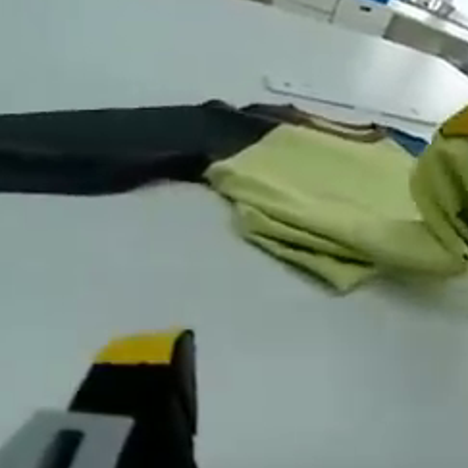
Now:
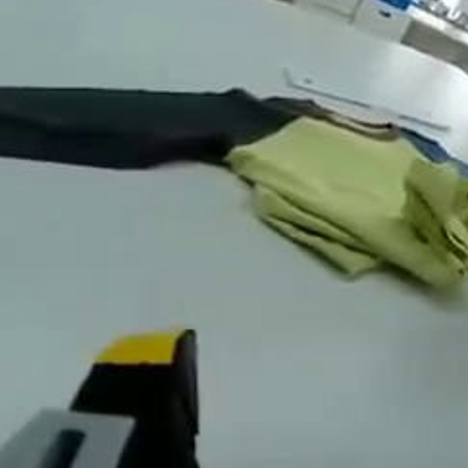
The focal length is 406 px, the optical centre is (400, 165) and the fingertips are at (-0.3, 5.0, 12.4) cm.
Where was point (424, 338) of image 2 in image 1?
[420, 344]
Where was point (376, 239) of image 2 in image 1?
[366, 245]
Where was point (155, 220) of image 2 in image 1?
[136, 247]
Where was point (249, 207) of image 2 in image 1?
[231, 226]
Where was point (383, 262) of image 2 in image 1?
[375, 272]
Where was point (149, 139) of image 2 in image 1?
[126, 160]
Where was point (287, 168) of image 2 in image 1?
[269, 181]
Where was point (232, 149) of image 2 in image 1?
[210, 164]
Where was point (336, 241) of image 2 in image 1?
[324, 254]
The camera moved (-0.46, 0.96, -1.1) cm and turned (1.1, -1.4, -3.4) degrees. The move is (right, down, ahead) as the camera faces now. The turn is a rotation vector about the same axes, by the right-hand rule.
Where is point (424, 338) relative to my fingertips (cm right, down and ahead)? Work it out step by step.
In image 1: (420, 344)
Lens distortion: too large to triangulate
Estimated depth ~ 26.2 cm
Right of the camera ~ 1.6 cm
Down from the camera ~ 11.9 cm
Offset = (right, down, depth) - fingertips = (1.6, 11.9, 26.2) - (-0.3, 5.0, 12.4) = (1.9, 6.9, 13.8) cm
Between the fingers? no
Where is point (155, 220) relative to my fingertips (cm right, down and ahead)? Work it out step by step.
In image 1: (136, 247)
Lens distortion: too large to triangulate
Estimated depth ~ 23.1 cm
Right of the camera ~ -16.2 cm
Down from the camera ~ 3.6 cm
Offset = (right, down, depth) - fingertips = (-16.2, 3.6, 23.1) - (-0.3, 5.0, 12.4) = (-15.9, -1.4, 10.7) cm
Between the fingers? no
